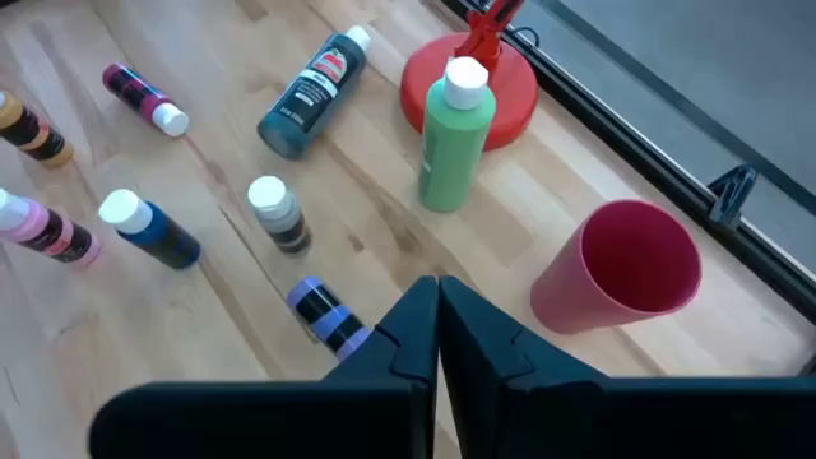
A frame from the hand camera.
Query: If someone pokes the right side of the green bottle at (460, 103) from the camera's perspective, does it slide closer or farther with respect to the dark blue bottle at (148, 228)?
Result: Closer
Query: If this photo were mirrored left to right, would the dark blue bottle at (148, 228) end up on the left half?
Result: No
